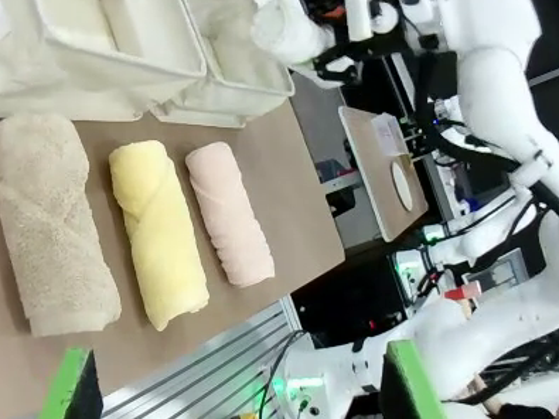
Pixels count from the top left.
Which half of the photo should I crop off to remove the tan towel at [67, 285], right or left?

Left

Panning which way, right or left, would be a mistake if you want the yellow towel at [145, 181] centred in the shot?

Right

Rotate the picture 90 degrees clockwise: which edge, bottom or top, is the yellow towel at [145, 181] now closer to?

Top

